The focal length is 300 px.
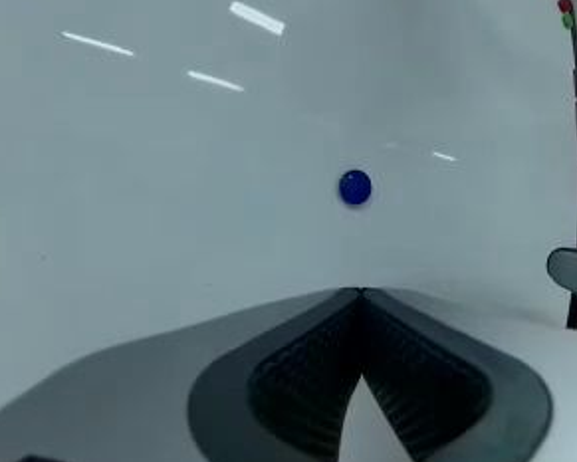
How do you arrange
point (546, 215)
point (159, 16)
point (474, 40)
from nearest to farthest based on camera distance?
point (159, 16)
point (474, 40)
point (546, 215)

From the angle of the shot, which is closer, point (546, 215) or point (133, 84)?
point (133, 84)

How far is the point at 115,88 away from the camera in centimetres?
20.4

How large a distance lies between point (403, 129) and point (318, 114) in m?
0.086

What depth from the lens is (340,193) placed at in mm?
250

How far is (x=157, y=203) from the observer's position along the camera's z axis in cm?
22.4

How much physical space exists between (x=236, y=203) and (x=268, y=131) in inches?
2.39

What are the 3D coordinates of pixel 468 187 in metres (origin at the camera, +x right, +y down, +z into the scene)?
(0.191, -0.039, 0.281)

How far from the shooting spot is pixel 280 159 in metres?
0.237

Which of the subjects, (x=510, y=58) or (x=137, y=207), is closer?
(x=137, y=207)

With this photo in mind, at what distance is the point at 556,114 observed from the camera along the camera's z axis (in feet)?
1.005

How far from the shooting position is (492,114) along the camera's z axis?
27.7 cm

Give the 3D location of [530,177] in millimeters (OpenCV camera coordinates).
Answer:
(311, -53, 305)

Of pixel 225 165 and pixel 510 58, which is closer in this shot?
pixel 225 165

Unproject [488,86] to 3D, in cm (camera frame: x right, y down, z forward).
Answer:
(23.5, -16.4, 27.1)

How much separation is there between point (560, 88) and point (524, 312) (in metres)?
0.354

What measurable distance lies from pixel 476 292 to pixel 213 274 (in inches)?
10.77

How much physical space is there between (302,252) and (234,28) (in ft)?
0.630

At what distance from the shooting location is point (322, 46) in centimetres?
22.6

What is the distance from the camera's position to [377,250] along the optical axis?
0.875ft

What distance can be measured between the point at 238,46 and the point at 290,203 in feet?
0.440

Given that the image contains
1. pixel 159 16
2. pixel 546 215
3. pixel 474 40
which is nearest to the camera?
pixel 159 16

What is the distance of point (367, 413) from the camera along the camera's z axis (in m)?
0.289
